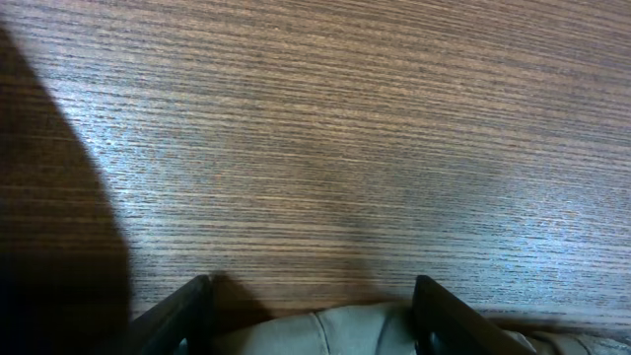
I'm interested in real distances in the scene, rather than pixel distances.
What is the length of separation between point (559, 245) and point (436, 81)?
8.0 cm

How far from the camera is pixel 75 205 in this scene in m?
0.10

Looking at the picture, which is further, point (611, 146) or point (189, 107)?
point (611, 146)

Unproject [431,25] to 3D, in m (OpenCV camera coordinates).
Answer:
(0.044, -0.059, 0.122)

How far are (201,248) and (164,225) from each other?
1.4 cm

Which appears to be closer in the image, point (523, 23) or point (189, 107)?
point (189, 107)

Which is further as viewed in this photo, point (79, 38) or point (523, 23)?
point (523, 23)

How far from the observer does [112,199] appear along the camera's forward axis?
0.322 feet

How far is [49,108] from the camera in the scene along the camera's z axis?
0.10m

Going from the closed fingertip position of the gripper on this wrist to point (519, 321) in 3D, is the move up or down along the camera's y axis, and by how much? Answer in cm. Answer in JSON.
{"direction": "down", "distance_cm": 2.0}

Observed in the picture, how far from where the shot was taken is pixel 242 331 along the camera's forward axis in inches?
3.93

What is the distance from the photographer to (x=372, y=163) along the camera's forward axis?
0.373 feet

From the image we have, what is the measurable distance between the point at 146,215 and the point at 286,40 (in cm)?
7.4

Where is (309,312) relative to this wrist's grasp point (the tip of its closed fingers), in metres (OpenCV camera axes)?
(-0.001, 0.011, 0.010)

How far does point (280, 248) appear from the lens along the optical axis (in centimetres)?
10.6

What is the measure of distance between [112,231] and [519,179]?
5.68 inches

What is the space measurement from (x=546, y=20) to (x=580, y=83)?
3.0cm

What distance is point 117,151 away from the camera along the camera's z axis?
100 mm

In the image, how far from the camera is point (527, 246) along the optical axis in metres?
0.12

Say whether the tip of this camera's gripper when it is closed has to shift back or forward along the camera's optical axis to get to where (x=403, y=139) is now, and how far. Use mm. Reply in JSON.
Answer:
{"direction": "forward", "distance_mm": 21}

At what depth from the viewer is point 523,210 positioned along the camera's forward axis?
12.2cm

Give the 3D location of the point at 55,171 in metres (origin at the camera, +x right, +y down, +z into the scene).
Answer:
(-0.079, -0.002, 0.096)

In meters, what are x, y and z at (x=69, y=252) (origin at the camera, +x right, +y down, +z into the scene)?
(-0.074, 0.022, 0.095)

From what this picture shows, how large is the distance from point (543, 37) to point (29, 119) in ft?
0.62

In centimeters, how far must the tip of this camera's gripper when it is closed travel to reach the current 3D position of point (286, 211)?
2.7
